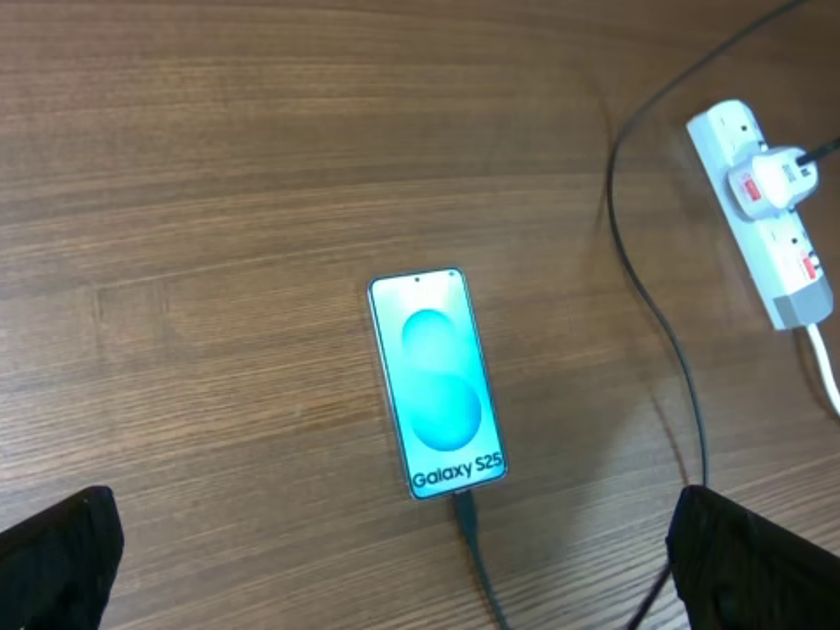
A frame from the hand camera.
does the phone fall within 10 centimeters of gripper tips
=> Nope.
